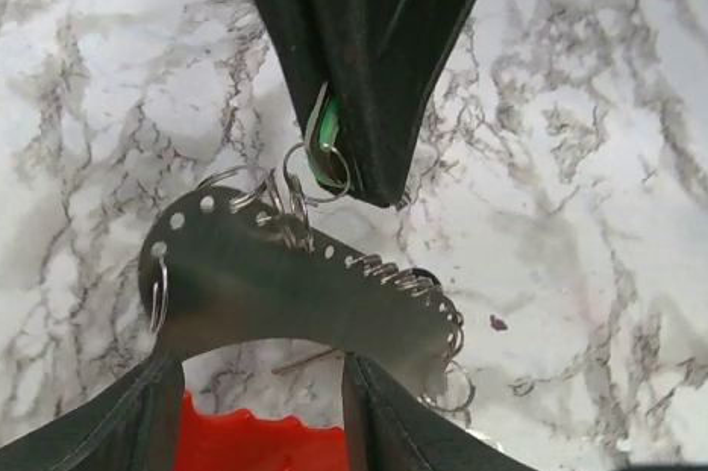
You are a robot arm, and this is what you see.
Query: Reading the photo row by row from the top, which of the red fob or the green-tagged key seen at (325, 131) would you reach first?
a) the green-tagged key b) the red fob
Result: a
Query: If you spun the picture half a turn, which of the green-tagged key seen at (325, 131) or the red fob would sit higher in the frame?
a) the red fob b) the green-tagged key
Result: a
